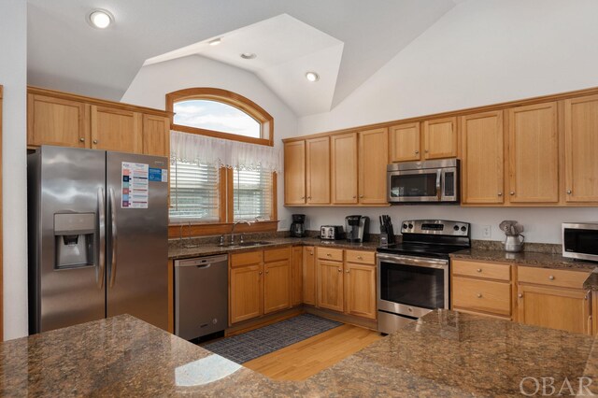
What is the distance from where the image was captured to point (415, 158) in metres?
4.03

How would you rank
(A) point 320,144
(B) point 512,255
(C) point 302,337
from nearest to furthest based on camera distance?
(B) point 512,255
(C) point 302,337
(A) point 320,144

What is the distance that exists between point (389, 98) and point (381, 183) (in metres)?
1.10

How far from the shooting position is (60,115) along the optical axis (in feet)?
9.73

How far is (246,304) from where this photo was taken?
4098 mm

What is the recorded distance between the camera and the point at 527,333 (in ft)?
4.26

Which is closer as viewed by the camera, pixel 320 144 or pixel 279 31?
pixel 279 31

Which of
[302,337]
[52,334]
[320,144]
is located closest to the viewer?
[52,334]

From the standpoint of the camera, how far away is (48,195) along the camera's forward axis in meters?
2.57

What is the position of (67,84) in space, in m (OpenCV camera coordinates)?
(-2.09, -1.04, 3.34)

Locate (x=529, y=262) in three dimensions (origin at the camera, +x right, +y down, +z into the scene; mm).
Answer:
(1885, 524, 3023)

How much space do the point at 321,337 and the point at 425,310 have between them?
1113mm

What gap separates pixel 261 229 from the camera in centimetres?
505

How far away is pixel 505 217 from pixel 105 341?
144 inches

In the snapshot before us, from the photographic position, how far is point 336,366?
1.07m

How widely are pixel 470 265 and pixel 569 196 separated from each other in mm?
985

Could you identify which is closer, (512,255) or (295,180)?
(512,255)

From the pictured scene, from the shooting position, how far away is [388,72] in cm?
457

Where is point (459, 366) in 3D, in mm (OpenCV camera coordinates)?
(452, 473, 1041)

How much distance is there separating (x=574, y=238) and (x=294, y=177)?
327 cm

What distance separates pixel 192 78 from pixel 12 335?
3054 mm

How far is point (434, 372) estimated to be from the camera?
1.01m

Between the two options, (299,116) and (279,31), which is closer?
(279,31)
